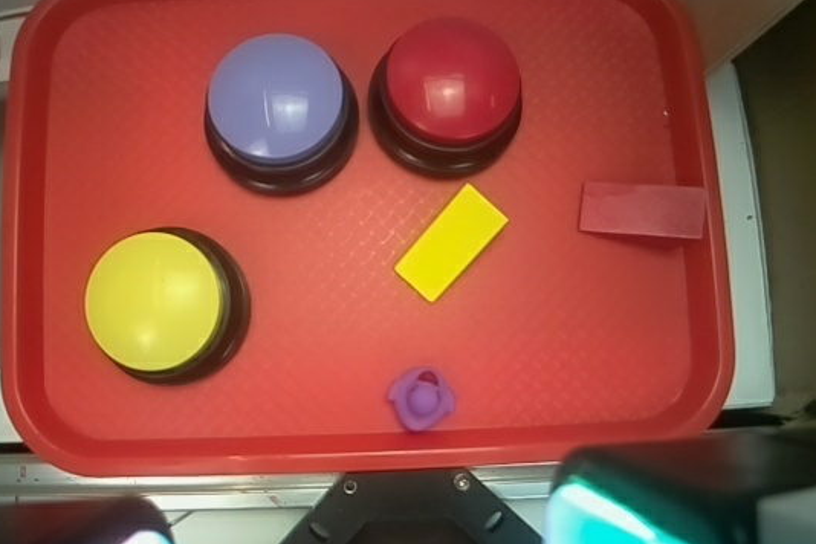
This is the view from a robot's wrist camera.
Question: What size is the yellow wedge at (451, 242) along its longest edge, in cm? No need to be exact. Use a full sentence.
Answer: In real life, the yellow wedge at (451, 242) is about 6 cm long.

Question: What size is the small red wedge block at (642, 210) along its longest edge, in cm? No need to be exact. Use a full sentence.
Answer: In real life, the small red wedge block at (642, 210) is about 7 cm long.

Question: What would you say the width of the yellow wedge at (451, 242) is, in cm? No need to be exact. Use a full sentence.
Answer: To grasp the yellow wedge at (451, 242), the gripper must open about 3 cm.

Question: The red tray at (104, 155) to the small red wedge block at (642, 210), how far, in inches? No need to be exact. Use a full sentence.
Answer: A straight line from the red tray at (104, 155) to the small red wedge block at (642, 210) would be 12 in long.

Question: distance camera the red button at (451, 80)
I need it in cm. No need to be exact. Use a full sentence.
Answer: Looking through the camera, the red button at (451, 80) is about 26 cm away.

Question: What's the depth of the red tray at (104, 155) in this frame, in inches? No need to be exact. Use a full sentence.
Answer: Looking through the camera, the red tray at (104, 155) is about 11 in away.

